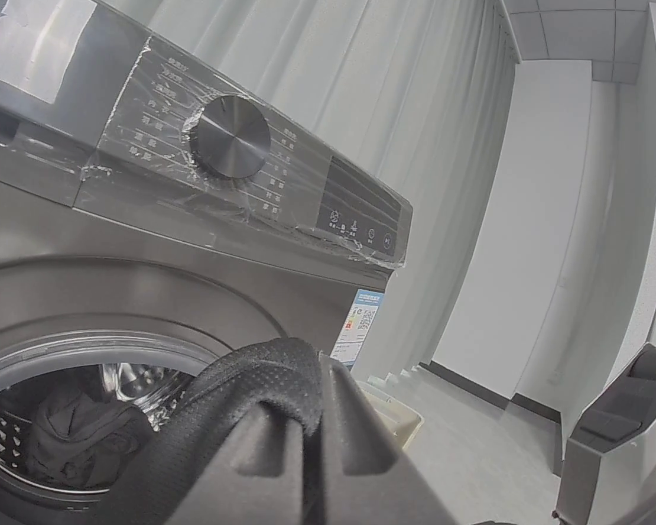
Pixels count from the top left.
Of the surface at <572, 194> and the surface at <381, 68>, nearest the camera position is the surface at <381, 68>.
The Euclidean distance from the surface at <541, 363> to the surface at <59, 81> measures 2.85 metres.
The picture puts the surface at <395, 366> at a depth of 2.01 metres.
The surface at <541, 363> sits 2.13 metres from the camera.
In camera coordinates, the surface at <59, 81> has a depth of 0.11 metres.
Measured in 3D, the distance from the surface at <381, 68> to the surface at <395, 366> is 1.74 metres.
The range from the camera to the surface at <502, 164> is 2.33 metres.
